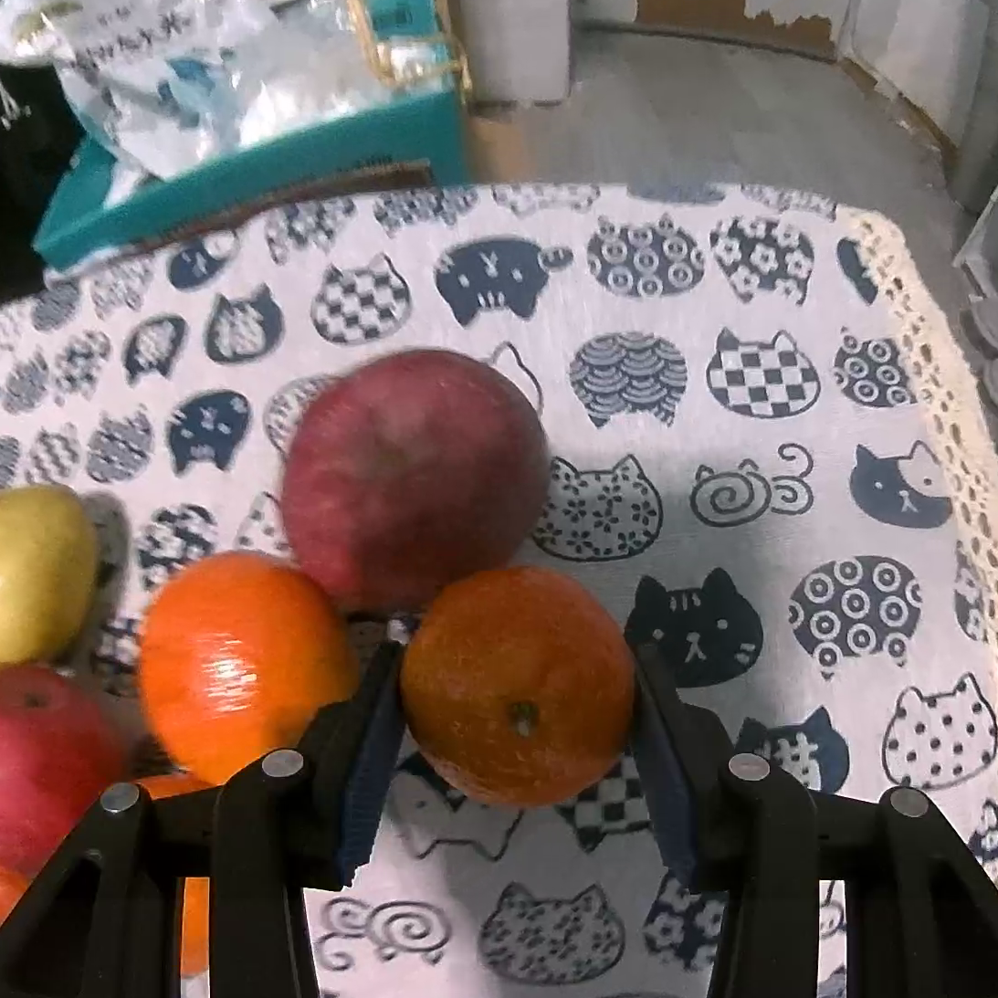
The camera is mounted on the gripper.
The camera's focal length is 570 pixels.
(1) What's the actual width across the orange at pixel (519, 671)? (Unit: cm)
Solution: The real width of the orange at pixel (519, 671) is roughly 4.2 centimetres.
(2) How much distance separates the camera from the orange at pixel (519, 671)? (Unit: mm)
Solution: In camera coordinates, the orange at pixel (519, 671) has a depth of 88 millimetres.
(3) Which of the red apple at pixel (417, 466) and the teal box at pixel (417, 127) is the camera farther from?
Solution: When the red apple at pixel (417, 466) and the teal box at pixel (417, 127) are compared by camera distance, the farther is the teal box.
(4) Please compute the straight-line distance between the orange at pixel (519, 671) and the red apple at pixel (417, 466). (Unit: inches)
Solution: The distance from the orange at pixel (519, 671) to the red apple at pixel (417, 466) is 2.2 inches.
